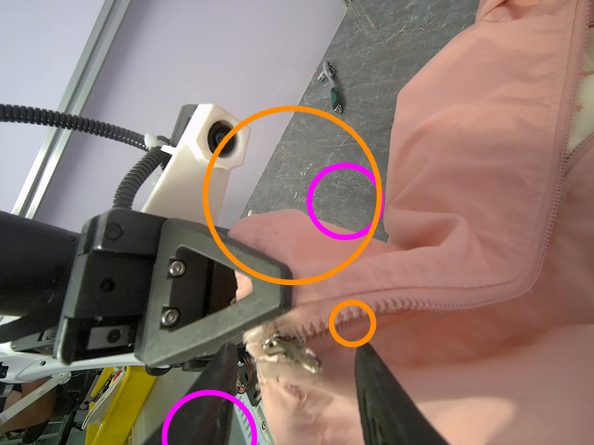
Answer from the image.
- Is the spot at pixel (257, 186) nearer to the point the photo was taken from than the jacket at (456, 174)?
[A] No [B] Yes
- [A]
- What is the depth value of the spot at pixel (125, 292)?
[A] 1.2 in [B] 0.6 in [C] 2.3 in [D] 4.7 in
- [D]
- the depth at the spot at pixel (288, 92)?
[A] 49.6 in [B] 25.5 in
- [B]
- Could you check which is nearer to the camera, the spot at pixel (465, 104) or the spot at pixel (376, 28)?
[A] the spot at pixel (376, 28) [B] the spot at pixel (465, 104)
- [B]
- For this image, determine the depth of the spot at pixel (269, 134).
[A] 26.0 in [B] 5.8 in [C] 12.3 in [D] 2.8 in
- [A]
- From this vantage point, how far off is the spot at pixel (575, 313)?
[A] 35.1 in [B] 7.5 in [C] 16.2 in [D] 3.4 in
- [B]
